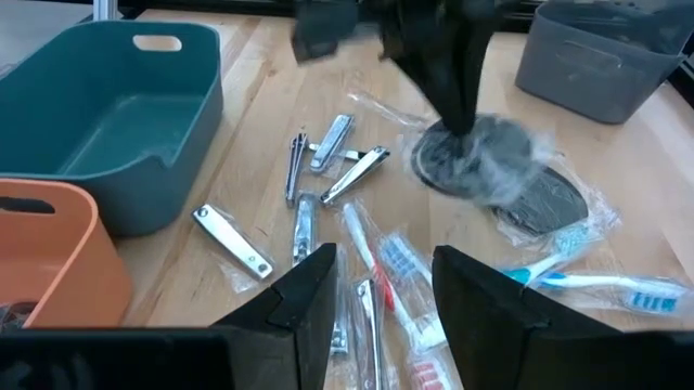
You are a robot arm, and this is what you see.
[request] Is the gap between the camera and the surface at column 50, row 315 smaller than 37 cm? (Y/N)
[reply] Y.
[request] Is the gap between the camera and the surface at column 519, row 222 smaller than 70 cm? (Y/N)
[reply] Y.
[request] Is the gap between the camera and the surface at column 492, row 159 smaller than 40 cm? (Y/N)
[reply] Y.
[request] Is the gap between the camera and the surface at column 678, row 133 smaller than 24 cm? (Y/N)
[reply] N.
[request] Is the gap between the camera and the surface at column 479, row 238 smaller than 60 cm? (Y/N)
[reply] Y.
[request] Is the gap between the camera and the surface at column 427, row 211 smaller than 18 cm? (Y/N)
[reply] N.
